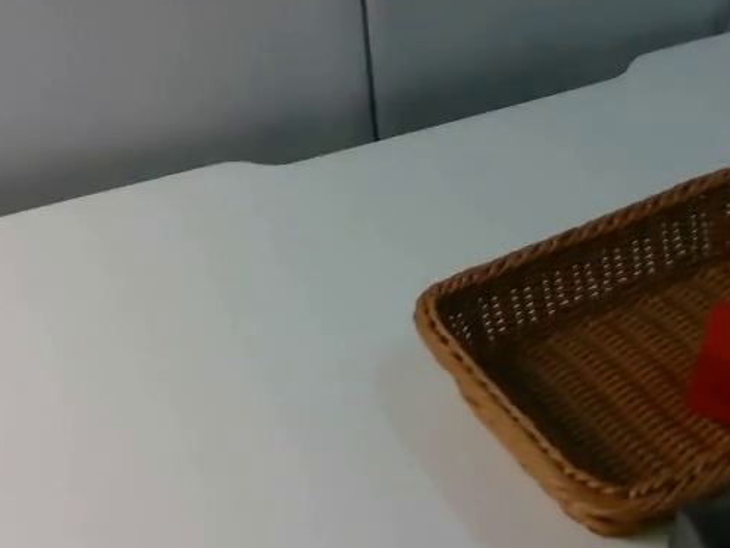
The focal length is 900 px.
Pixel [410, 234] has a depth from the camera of 70.5 cm.
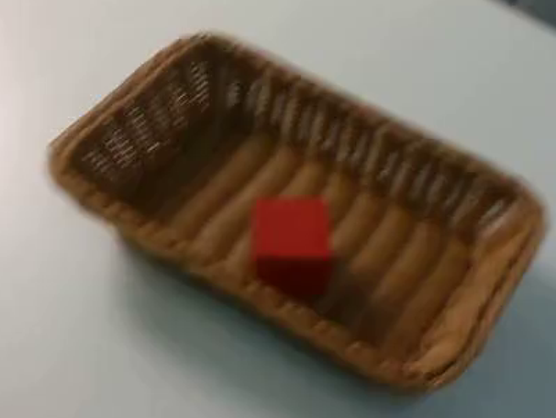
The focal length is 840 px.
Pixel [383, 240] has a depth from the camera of 61.6 cm.
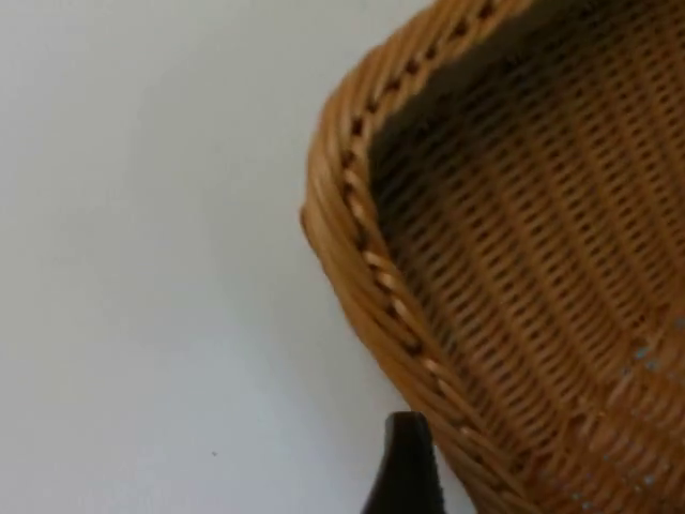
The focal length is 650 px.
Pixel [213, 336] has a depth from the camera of 21.3 cm.
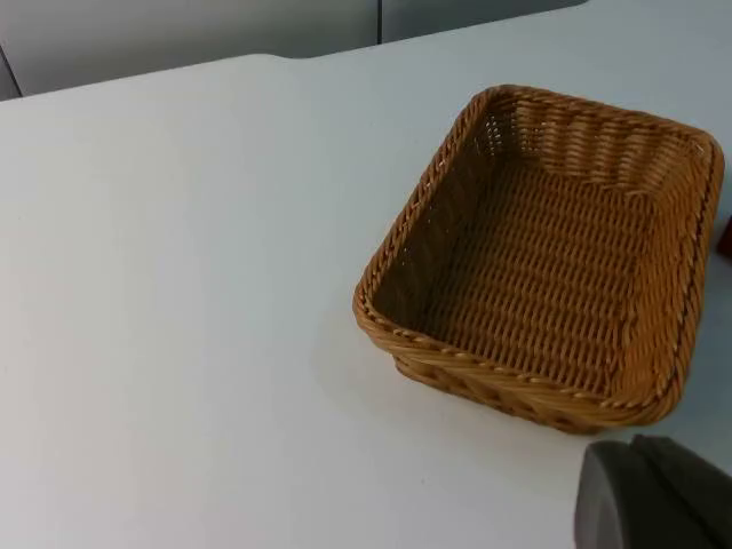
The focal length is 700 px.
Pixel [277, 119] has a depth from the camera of 68.0 cm.
